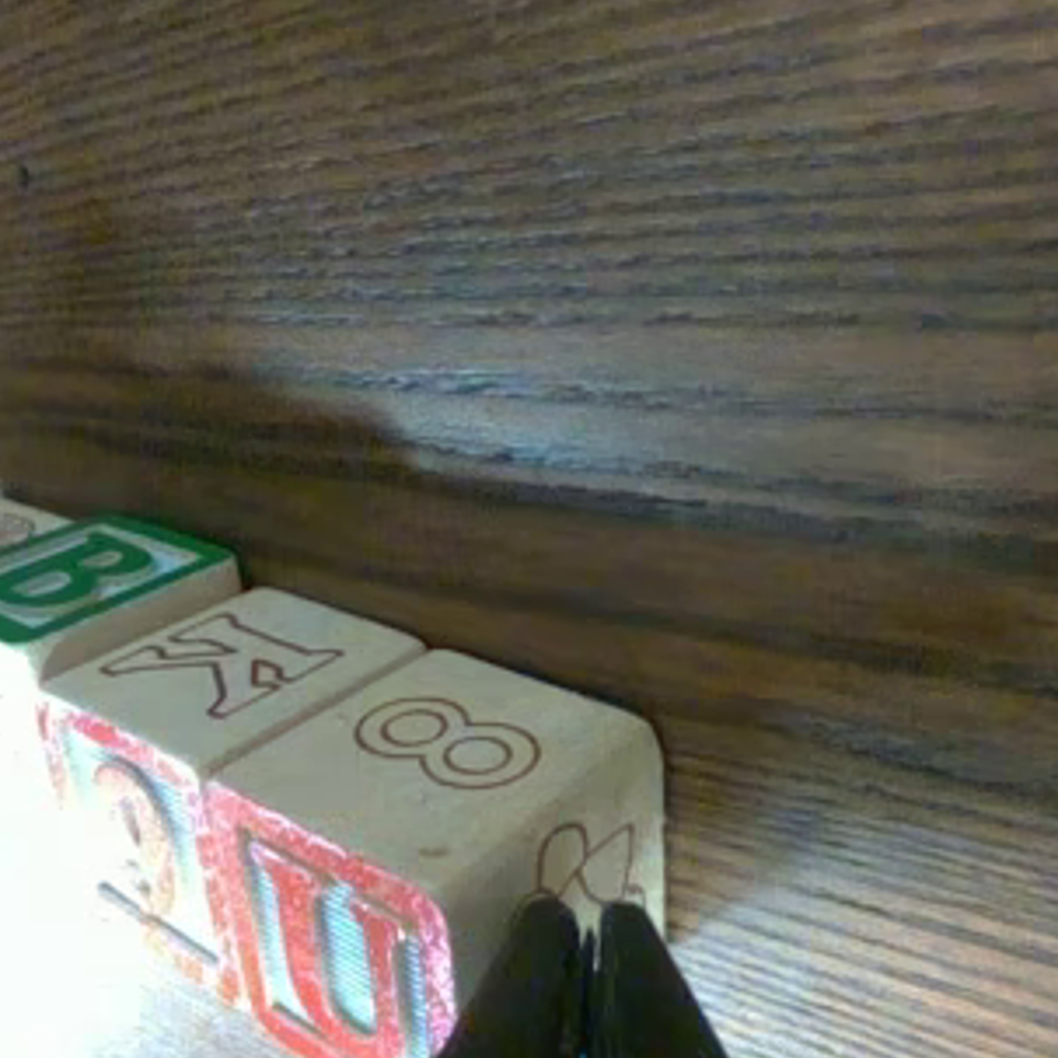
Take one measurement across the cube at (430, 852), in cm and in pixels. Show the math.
Actual size ≈ 4.5 cm
Endpoints: (244, 987), (623, 713)
Size in the image = √((623 - 244)² + (987 - 713)²) = 468 px
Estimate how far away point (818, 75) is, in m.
0.081
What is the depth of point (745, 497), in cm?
9.6
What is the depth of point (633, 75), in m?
0.089
